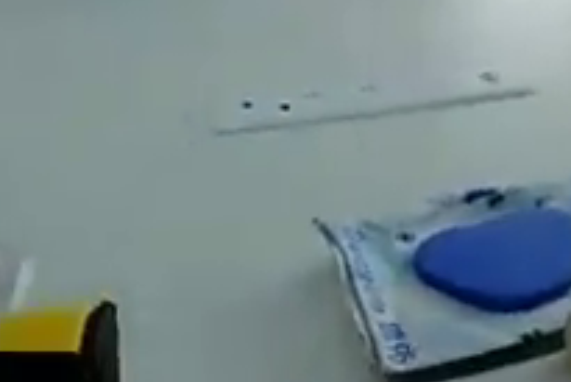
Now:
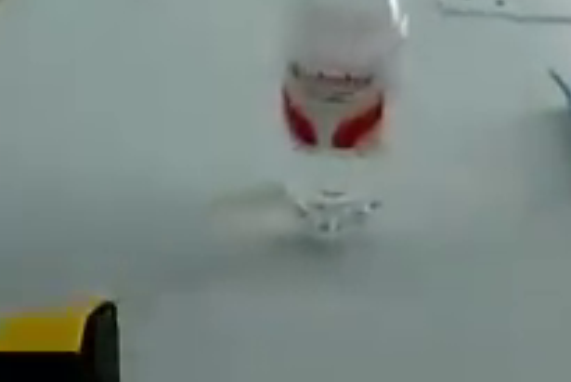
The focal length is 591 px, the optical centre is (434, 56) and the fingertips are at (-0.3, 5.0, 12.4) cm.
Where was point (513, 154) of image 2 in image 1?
[275, 337]
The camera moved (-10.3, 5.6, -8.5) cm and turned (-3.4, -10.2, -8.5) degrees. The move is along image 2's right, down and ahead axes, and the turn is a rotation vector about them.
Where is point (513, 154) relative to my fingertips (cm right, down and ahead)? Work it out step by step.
Match in image 1: (275, 337)
Lens distortion: too large to triangulate
Depth ≈ 38.3 cm
Right of the camera ≈ 5.3 cm
Down from the camera ≈ 6.5 cm
From the fingertips = (right, down, depth) - fingertips = (5.3, 6.5, 38.3) - (-0.3, 5.0, 12.4) = (5.6, 1.5, 25.9) cm
If I closed now, would that point be between the fingertips? no
